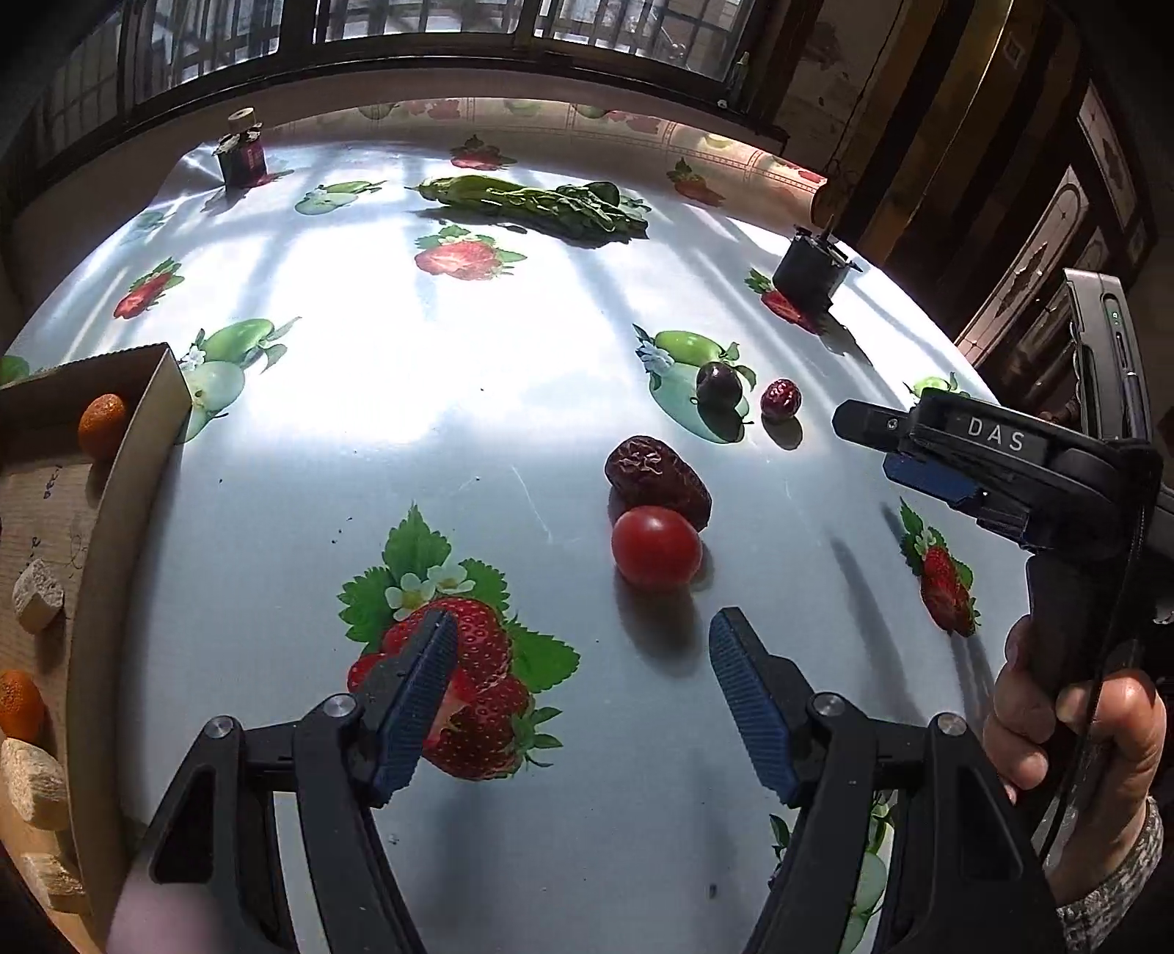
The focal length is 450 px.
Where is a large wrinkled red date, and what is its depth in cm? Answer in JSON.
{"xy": [656, 470], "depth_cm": 16.4}
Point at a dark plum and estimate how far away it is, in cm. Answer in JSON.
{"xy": [716, 381], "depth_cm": 21.5}
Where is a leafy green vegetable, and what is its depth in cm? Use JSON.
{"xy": [539, 201], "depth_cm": 30.4}
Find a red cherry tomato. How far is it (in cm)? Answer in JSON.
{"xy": [656, 547], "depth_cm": 14.6}
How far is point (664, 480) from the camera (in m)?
0.163
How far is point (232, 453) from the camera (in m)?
0.150
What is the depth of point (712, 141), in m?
0.433
